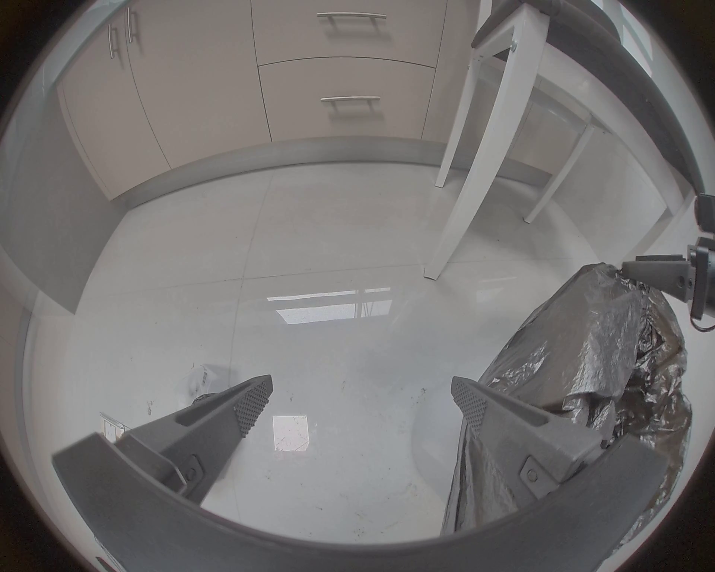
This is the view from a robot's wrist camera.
Find which of the spot at pixel 416,383 and the spot at pixel 453,123 lies farther from the camera. -> The spot at pixel 453,123
What is the Euclidean distance between the spot at pixel 291,194 and the spot at pixel 204,241, in centimetres? -> Approximately 26.4cm
Checking: how far is the spot at pixel 191,273 from the spot at pixel 453,123, in centimetres? -> Approximately 82.3cm
Distance from camera to the spot at pixel 204,241: does it exceed 60cm? -> No
Verify: the spot at pixel 191,273 has smaller depth from the camera than the spot at pixel 261,198. -> Yes
